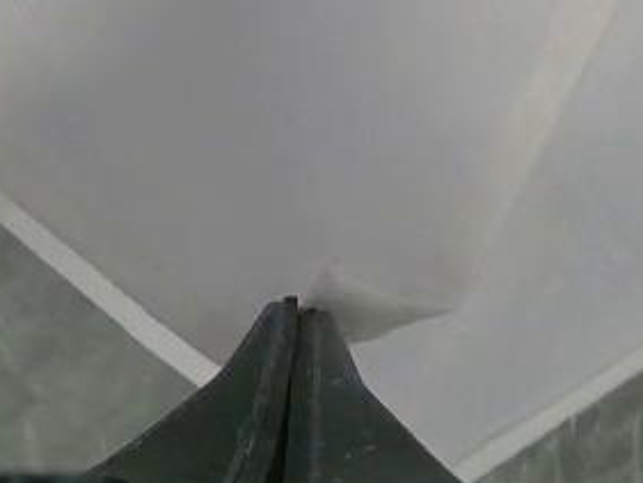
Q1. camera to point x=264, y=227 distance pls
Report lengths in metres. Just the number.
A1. 0.222

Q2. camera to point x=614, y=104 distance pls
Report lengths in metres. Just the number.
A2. 0.226

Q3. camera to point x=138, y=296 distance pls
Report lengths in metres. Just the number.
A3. 0.224

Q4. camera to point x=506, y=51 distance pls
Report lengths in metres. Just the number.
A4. 0.214

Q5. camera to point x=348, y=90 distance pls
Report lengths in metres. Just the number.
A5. 0.211

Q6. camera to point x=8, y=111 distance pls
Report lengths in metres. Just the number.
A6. 0.198

